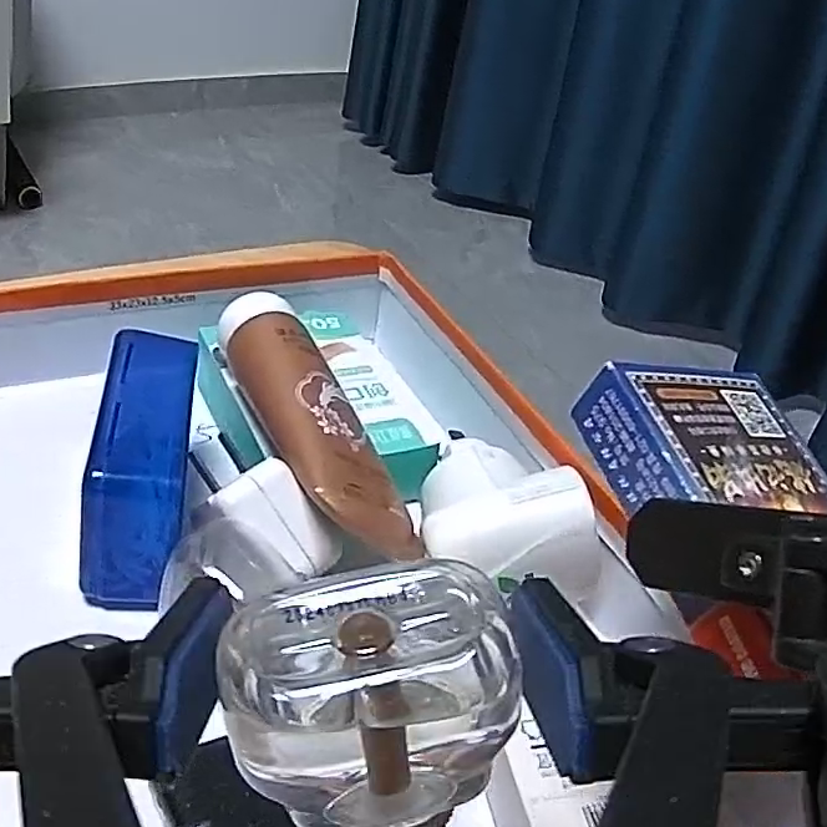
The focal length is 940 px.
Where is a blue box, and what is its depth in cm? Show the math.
Location: (131, 490)
Endpoints: (86, 465), (184, 475)
Span in pixels = √((184 − 86)² + (475 − 465)²) = 99 px
Physical span ≈ 3.1 cm
Distance = focal length × physical span / span in pixels = 940 × 3.1 / 99 = 29.4 cm
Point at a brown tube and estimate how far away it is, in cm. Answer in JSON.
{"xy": [290, 387], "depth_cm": 32.4}
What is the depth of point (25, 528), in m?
0.335
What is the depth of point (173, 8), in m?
1.701
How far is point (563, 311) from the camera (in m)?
1.364
